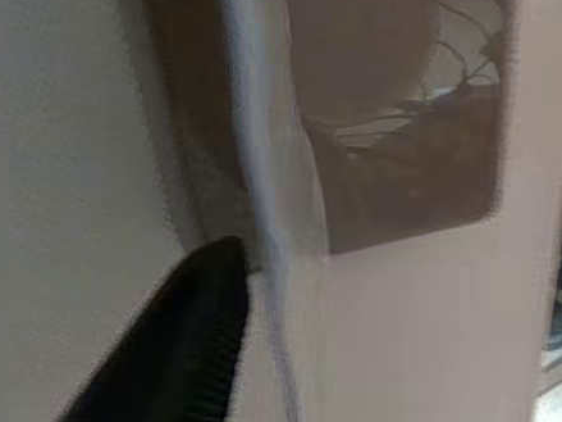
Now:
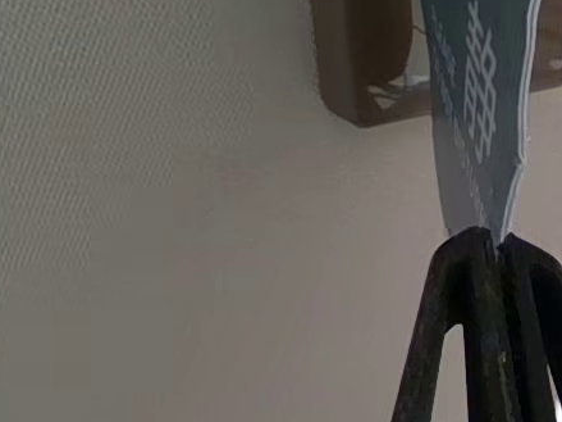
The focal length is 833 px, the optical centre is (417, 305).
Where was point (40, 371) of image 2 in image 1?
out of view
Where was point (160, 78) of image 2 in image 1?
out of view
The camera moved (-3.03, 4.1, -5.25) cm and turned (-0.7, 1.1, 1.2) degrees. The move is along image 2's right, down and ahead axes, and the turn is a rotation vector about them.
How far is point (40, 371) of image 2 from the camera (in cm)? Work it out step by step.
Same point in image 1: out of view, so can't triangulate
Estimated depth ≈ 26.0 cm
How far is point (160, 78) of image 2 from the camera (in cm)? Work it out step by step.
Same point in image 1: out of view, so can't triangulate
Estimated depth ≈ 21.4 cm
